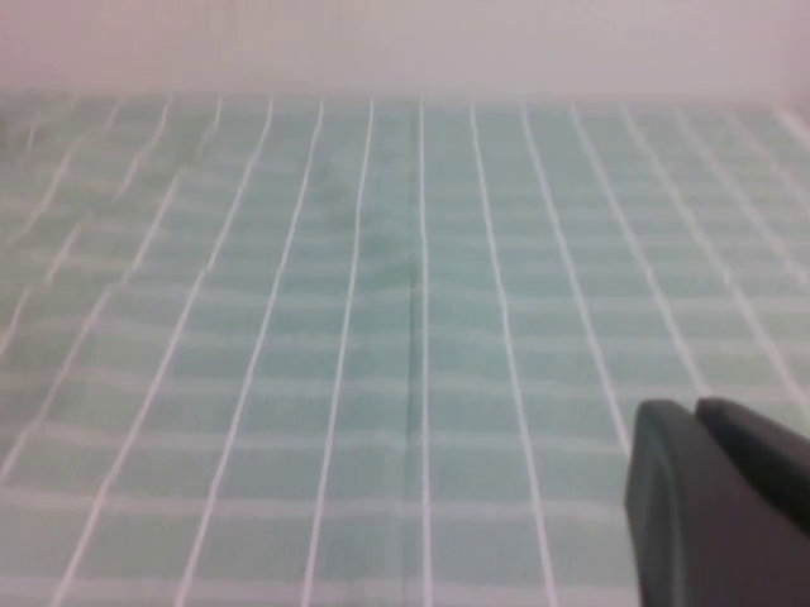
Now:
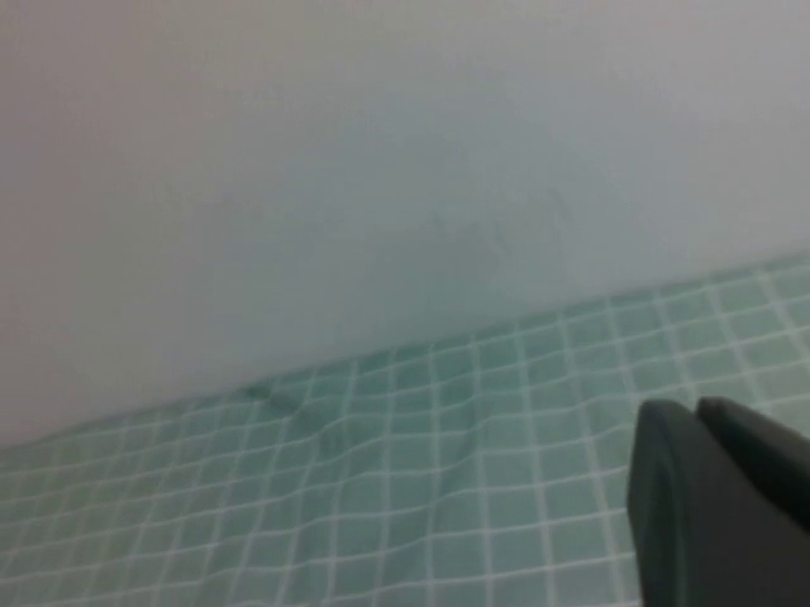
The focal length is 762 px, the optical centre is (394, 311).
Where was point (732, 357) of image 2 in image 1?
[470, 166]
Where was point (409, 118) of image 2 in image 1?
out of view
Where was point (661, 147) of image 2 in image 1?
out of view
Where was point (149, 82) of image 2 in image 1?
out of view
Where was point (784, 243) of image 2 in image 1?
[543, 104]
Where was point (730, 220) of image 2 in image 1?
[503, 59]
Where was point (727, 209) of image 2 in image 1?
[503, 44]
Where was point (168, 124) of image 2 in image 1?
out of view
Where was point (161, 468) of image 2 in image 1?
out of view
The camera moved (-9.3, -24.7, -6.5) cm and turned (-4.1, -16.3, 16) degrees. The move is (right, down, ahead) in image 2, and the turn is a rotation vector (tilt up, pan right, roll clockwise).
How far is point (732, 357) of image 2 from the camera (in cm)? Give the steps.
Same point in image 1: (470, 166)
Lens distortion: small
Without the rotation = (470, 166) rotated by (4.1, 16.3, -16) degrees = (646, 49)
Shift in y = 49 - 357 = -308 px
Pixels from centre = 49 - 311 = -262 px
Depth = (focal length * move down - pixels from centre * move ahead) / shift = (762 * (-24.7) - (-262) * (-6.5)) / (-308) = (-18821.4 - 1703) / (-308) = -20524.4 / (-308) = 66.6 cm
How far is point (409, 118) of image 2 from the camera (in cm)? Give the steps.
Same point in image 1: out of view, so can't triangulate
Estimated depth: about 66.8 cm
